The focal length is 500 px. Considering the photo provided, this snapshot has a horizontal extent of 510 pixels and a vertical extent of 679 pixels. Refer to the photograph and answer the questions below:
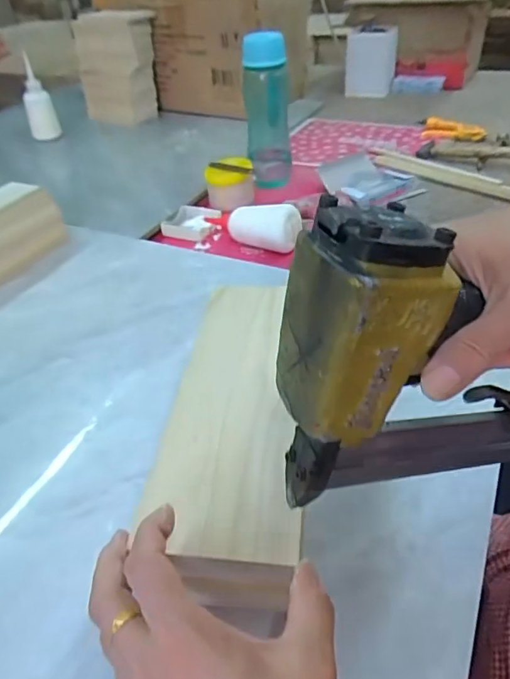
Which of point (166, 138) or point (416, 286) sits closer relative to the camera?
point (416, 286)

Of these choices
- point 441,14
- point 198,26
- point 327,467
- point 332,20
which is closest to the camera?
point 327,467

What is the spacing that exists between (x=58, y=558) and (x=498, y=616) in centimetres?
30.6

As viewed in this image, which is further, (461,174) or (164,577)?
(461,174)

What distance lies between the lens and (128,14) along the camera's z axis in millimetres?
1072

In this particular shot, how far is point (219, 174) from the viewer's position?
0.80 m

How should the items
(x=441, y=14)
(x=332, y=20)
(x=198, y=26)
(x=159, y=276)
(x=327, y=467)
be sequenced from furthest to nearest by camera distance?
1. (x=332, y=20)
2. (x=441, y=14)
3. (x=198, y=26)
4. (x=159, y=276)
5. (x=327, y=467)

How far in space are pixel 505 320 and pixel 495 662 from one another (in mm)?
235

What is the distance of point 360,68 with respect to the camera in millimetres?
1300

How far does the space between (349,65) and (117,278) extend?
100.2 cm

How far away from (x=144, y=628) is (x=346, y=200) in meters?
0.69

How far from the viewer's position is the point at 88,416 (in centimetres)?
45.6

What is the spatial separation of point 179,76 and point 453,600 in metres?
1.21

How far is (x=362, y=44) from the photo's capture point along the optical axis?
1.27m

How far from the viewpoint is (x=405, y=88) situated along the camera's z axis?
1.33 m

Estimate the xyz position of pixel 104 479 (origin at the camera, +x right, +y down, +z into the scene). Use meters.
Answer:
(-0.121, 0.113, 0.401)

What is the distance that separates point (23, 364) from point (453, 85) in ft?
4.26

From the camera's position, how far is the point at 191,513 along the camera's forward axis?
31.2 centimetres

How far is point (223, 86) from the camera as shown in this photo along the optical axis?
1143 millimetres

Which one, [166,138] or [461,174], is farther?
[166,138]

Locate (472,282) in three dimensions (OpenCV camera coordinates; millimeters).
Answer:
(105, -28, 241)

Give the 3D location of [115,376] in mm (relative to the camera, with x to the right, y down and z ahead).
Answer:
(-140, 37, 499)

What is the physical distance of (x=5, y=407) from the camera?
468 mm
